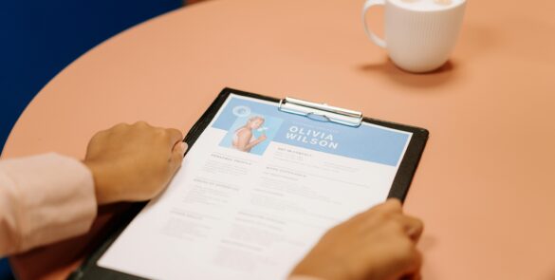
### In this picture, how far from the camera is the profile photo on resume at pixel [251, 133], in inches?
40.7

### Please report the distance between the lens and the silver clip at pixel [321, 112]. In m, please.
1.059

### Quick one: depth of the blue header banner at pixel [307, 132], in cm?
103.4

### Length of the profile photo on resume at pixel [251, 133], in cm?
7.3

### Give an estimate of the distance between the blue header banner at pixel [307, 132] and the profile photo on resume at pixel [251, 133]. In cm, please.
6.2

